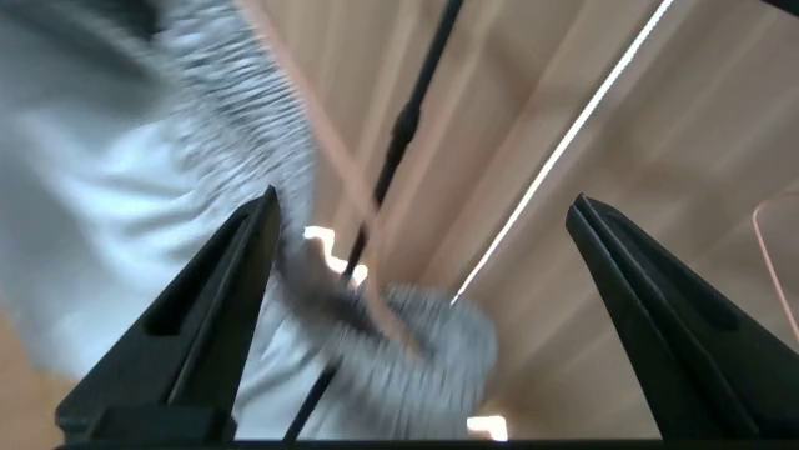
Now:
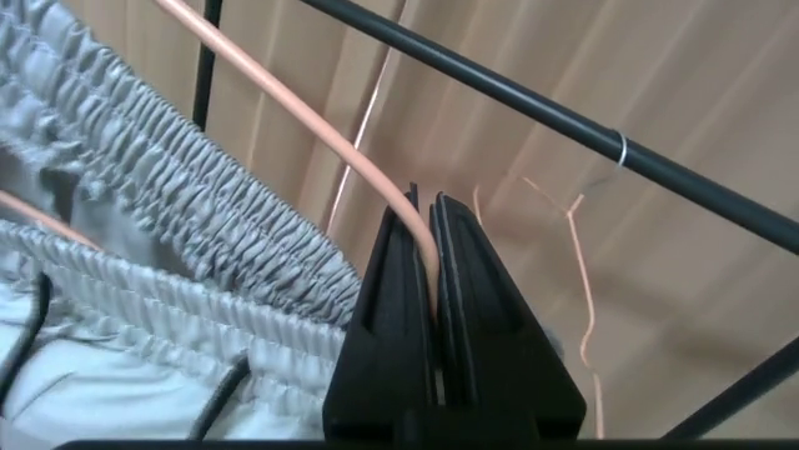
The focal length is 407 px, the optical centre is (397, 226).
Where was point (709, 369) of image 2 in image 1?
out of view
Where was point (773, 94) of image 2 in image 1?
out of view
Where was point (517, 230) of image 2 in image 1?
out of view
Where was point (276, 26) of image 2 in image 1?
out of view
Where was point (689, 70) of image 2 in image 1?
out of view
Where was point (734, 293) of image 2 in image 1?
out of view
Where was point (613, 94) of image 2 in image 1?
out of view
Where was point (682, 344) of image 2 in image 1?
out of view
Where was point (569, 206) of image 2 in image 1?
out of view
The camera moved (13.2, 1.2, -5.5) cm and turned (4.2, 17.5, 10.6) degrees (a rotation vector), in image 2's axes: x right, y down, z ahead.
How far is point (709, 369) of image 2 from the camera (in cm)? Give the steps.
In image 1: out of view, so can't triangulate
Estimated depth ~ 66.6 cm
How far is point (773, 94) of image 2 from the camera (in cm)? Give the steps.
In image 1: out of view, so can't triangulate
Estimated depth ~ 46.8 cm
